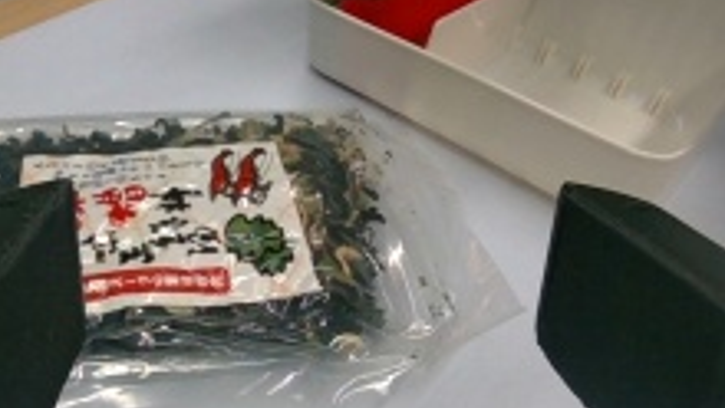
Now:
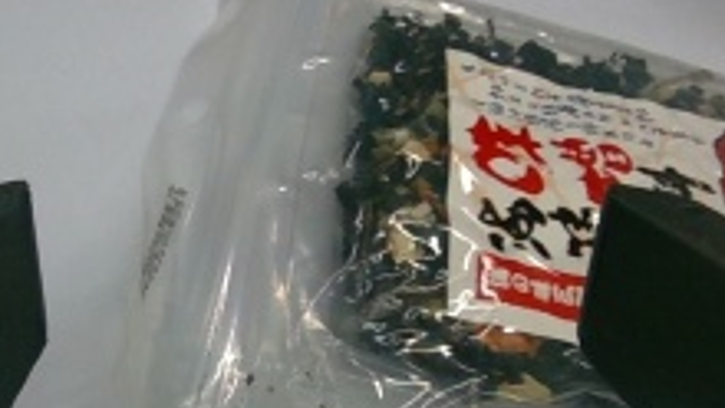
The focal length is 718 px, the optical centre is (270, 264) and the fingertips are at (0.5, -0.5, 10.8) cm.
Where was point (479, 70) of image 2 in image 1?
[46, 164]
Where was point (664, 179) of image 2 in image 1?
[168, 196]
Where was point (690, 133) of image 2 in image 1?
[195, 160]
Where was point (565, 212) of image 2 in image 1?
[92, 237]
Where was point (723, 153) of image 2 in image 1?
[217, 166]
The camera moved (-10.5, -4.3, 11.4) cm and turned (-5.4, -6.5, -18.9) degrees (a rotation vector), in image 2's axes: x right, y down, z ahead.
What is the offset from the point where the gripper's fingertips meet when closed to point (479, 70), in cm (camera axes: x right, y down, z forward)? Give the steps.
Same point in image 1: (46, 164)
Lens distortion: small
Corrected for the turn = (46, 164) rotated by (5.4, 6.5, 18.9) degrees = (182, 44)
Disparity in x = 182 − 479 = -297 px
Pixels from centre = 182 − 270 = -88 px
Depth = (focal length × move right − pixels from centre × move ahead) ÷ disparity = (718 × (-10.5) − (-88) × 11.4) ÷ (-297) = (-7539 − (-1003.2)) ÷ (-297) = -6535.8 ÷ (-297) = 22.0 cm
Right of the camera = (x − centre x) × depth ÷ focal length = (479 − 270) × 22.0 ÷ 718 = 6.4 cm
Down from the camera = (y − centre y) × depth ÷ focal length = (70 − 264) × 22.0 ÷ 718 = -5.9 cm
Offset = (right, down, depth) − fingertips = (6.4, -5.9, 22.0) − (0.5, -0.5, 10.8) = (5.9, -5.4, 11.2) cm
Is that point where the fingertips would close? no
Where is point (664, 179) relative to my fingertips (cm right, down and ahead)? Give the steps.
Same point in image 1: (168, 196)
Lens distortion: small
Corrected for the turn = (168, 196) rotated by (5.4, 6.5, 18.9) degrees = (287, 112)
Disparity in x = 287 − 664 = -377 px
Pixels from centre = 287 − 270 = 17 px
Depth = (focal length × move right − pixels from centre × move ahead) ÷ disparity = (718 × (-10.5) − 17 × 11.4) ÷ (-377) = (-7539 − 193.8) ÷ (-377) = -7732.8 ÷ (-377) = 20.5 cm
Right of the camera = (x − centre x) × depth ÷ focal length = (664 − 270) × 20.5 ÷ 718 = 11.2 cm
Down from the camera = (y − centre y) × depth ÷ focal length = (179 − 264) × 20.5 ÷ 718 = -2.4 cm
Offset = (right, down, depth) − fingertips = (11.2, -2.4, 20.5) − (0.5, -0.5, 10.8) = (10.7, -1.9, 9.7) cm
Is that point where the fingertips would close? no
